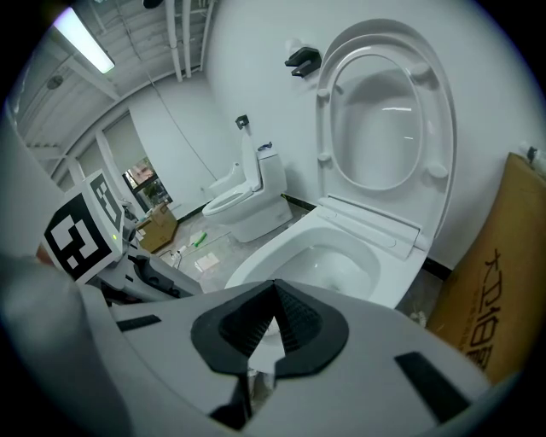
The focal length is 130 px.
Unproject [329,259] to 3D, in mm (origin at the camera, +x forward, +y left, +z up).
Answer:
(447, -204, -157)

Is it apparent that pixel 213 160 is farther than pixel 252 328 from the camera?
Yes

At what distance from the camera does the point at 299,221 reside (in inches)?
17.89

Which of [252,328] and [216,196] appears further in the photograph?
[216,196]

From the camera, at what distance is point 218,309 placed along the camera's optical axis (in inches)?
2.42

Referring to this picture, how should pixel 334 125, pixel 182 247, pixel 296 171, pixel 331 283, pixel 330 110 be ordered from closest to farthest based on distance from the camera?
1. pixel 330 110
2. pixel 334 125
3. pixel 331 283
4. pixel 296 171
5. pixel 182 247

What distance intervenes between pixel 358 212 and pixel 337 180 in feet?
0.399

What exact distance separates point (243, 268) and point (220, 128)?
2.617 meters

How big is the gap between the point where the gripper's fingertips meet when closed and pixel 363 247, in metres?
0.315

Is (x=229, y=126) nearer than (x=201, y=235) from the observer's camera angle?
No

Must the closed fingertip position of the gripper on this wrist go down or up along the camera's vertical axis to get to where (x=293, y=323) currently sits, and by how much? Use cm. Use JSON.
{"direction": "down", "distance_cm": 2.1}

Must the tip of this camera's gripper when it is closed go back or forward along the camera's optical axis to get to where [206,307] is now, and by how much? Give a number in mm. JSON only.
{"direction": "back", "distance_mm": 45}

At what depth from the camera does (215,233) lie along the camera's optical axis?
1.480 m

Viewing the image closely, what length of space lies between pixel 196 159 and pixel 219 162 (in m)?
0.440

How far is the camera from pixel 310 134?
28.94 inches

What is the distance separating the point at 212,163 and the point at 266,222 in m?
1.877

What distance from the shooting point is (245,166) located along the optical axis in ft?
3.656

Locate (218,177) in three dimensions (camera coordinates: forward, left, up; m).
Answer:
(2.350, 1.100, 0.784)

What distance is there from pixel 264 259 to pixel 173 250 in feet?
5.979

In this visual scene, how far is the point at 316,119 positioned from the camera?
330 millimetres

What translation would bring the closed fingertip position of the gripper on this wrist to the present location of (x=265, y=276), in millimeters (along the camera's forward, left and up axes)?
(269, 21, -129)

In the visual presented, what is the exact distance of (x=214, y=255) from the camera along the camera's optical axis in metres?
1.147

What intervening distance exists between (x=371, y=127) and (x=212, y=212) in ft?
3.260

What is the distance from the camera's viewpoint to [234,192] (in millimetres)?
1102

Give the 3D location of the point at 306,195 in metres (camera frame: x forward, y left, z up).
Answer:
(1.146, -0.290, 0.201)

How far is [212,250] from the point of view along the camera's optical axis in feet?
4.009

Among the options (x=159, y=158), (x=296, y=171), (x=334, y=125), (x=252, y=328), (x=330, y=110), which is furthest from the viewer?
(x=159, y=158)
